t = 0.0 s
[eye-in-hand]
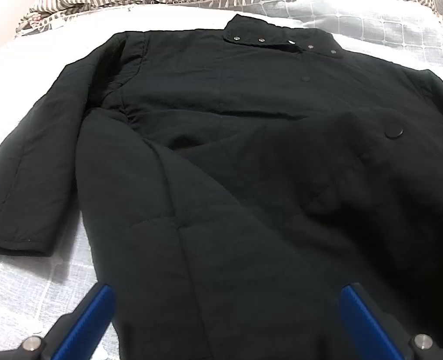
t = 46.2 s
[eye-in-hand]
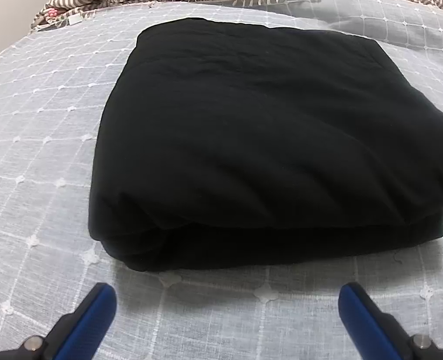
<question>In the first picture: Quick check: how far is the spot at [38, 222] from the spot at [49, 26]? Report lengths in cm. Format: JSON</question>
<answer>{"value_cm": 105.8}</answer>
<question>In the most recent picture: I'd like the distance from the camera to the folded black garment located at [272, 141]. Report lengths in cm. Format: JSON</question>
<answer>{"value_cm": 14.5}</answer>
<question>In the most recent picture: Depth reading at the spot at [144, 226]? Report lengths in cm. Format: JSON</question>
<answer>{"value_cm": 13.4}</answer>
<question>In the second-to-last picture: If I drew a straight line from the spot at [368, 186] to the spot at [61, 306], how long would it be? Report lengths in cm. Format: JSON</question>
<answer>{"value_cm": 24.0}</answer>
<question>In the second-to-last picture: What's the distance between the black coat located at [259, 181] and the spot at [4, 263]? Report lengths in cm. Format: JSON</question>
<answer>{"value_cm": 24.7}</answer>
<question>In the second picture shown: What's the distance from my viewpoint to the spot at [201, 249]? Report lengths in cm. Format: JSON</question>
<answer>{"value_cm": 16.2}</answer>
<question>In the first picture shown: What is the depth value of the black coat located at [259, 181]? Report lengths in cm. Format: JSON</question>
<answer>{"value_cm": 21.4}</answer>
